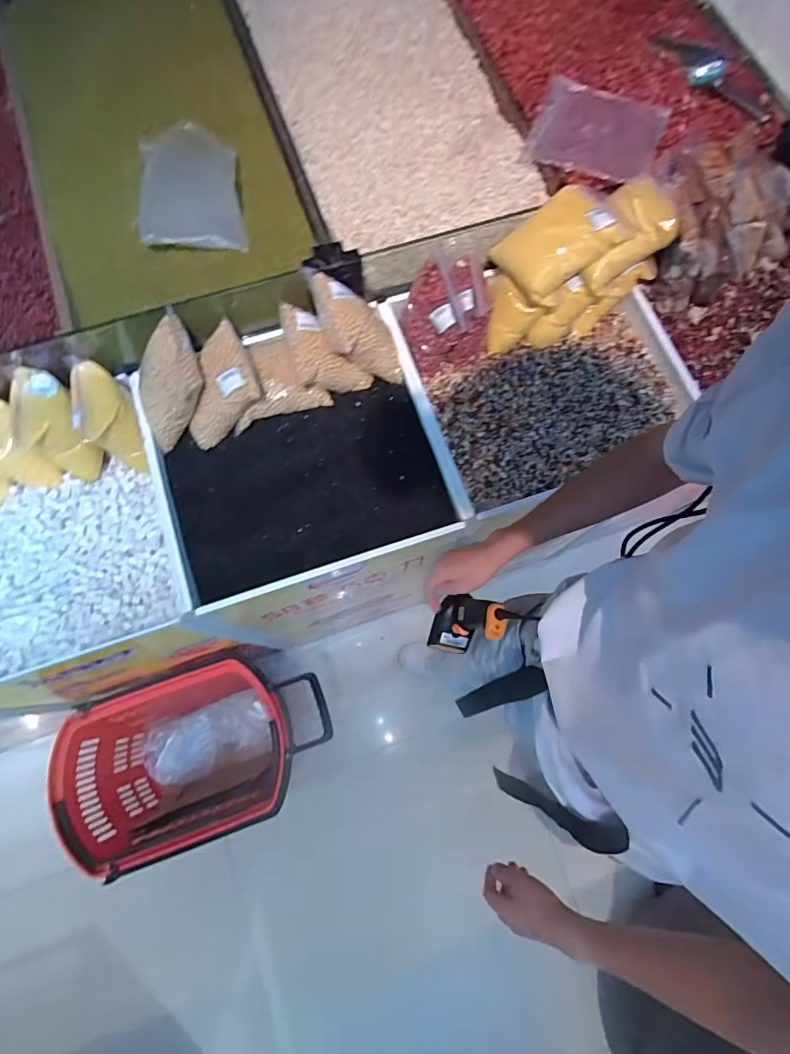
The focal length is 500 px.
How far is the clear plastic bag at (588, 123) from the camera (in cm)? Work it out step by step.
Opposite edges: (536, 116), (656, 154)
Physical span ≈ 19.3 cm
Span in pixels = √((656 − 536)² + (154 − 116)²) = 126 px
Depth = focal length × physical span ÷ span in pixels = 500 × 19.3 ÷ 126 = 76.6 cm
